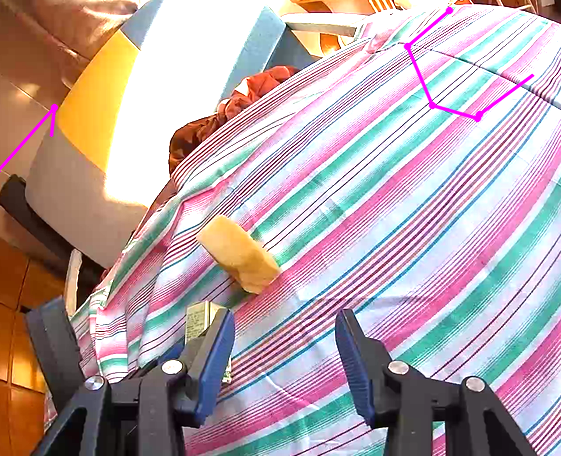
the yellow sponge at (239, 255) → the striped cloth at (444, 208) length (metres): 0.162
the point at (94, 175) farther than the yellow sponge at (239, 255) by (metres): 0.564
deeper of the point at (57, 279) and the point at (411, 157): point at (57, 279)
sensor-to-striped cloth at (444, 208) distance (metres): 0.179
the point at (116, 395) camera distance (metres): 0.061
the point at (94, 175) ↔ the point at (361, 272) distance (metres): 0.932
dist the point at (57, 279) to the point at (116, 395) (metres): 1.630
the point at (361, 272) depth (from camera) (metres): 0.198
